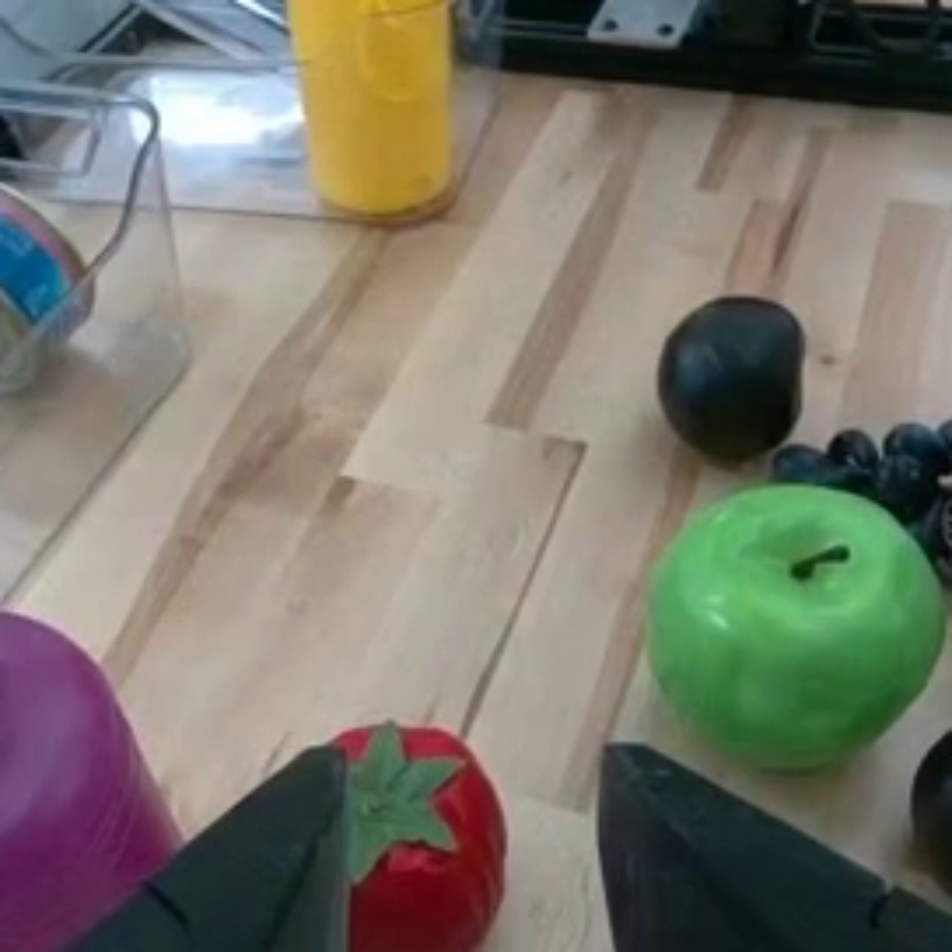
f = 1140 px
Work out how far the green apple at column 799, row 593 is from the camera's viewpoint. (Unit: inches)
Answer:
The distance between the lens and the green apple at column 799, row 593 is 11.9 in.
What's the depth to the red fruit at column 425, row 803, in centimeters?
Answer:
The red fruit at column 425, row 803 is at a depth of 28.1 cm.
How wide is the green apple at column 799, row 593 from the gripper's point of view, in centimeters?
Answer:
A gripper closing on the green apple at column 799, row 593 needs an opening of about 7.6 cm.
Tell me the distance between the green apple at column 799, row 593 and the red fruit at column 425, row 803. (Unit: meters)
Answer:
A straight line from the green apple at column 799, row 593 to the red fruit at column 425, row 803 would be 0.115 m long.
